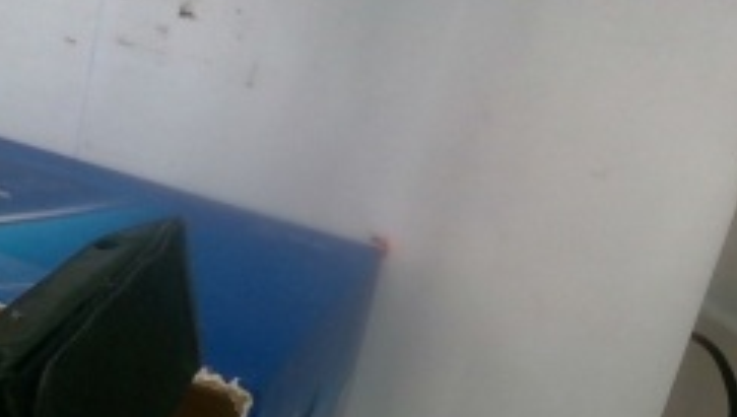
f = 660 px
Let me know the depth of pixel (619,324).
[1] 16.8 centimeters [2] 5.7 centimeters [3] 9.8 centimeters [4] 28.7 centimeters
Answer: 4
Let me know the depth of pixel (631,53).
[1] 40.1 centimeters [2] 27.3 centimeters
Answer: 2
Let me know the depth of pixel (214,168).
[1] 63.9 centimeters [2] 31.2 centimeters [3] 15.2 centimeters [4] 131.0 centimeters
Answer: 2
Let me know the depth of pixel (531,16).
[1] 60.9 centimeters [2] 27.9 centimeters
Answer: 2
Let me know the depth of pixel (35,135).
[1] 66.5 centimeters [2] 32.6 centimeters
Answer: 2
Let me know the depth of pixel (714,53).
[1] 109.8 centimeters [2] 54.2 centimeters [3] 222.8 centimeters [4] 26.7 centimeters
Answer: 4
